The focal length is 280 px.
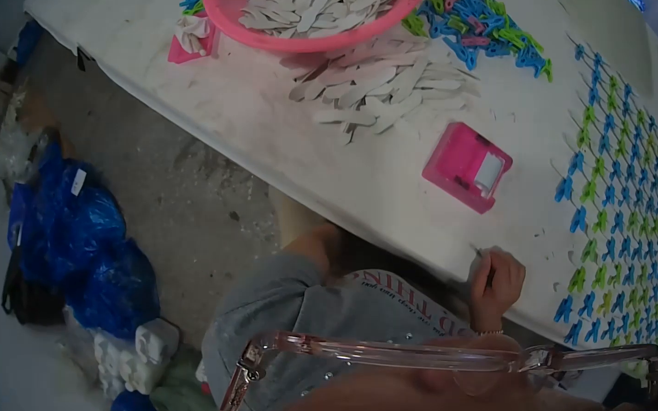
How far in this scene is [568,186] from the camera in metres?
0.365

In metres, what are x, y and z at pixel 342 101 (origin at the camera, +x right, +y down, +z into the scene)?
(0.017, -0.151, 0.392)

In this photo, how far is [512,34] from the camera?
1.168 ft

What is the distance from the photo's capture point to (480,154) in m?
0.360

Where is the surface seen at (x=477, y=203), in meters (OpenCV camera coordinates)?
(0.214, -0.002, 0.370)

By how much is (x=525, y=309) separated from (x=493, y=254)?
0.529 ft

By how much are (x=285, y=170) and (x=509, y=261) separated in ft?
1.176

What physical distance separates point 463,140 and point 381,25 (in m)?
0.197

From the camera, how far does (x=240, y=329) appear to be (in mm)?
197

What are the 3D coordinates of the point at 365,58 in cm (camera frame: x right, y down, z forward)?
(5.1, -22.8, 39.7)

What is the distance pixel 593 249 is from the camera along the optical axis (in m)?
0.352

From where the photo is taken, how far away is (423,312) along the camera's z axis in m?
0.296

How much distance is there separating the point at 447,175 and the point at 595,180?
340mm

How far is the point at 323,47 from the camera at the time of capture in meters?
0.323

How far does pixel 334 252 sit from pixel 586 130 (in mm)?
547

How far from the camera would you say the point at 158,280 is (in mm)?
1309

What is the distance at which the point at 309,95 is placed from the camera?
16.09 inches
